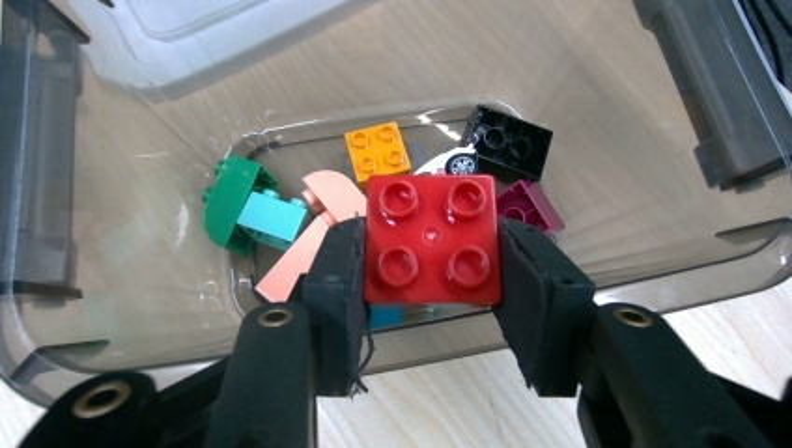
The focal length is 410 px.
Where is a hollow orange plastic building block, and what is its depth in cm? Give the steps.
Pixel: (374, 144)
Endpoints: (352, 161), (404, 146)
Apparent span = √((404 - 352)² + (161 - 146)²) = 54 px
True span ≈ 3.1 cm
Depth = focal length · true span / apparent span = 410 · 3.1 / 54 = 23.5 cm
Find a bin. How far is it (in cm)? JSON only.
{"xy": [639, 75], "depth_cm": 28.4}
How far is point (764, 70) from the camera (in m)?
0.136
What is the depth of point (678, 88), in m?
0.158
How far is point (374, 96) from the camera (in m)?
0.268
